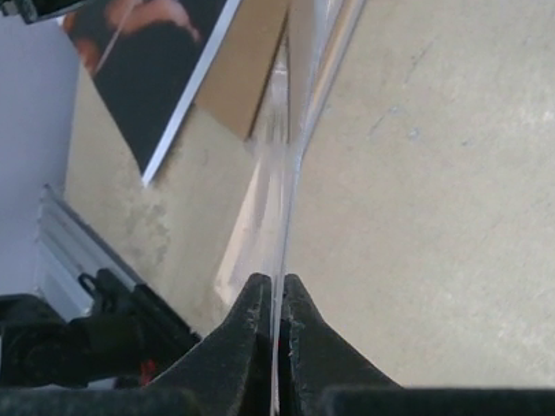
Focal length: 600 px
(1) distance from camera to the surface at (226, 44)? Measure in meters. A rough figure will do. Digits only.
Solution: 0.48
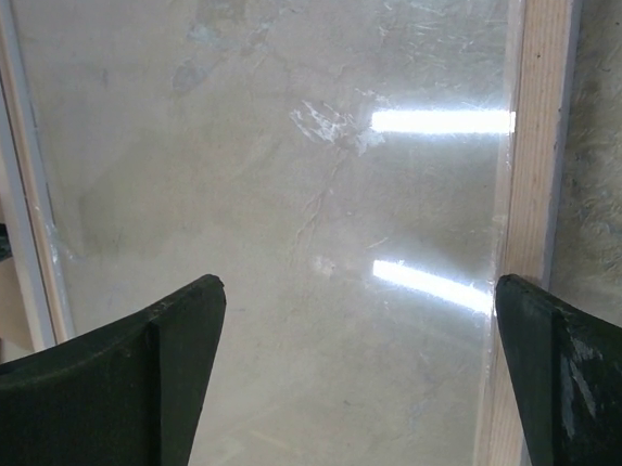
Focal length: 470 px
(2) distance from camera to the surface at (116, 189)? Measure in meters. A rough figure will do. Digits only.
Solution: 0.29
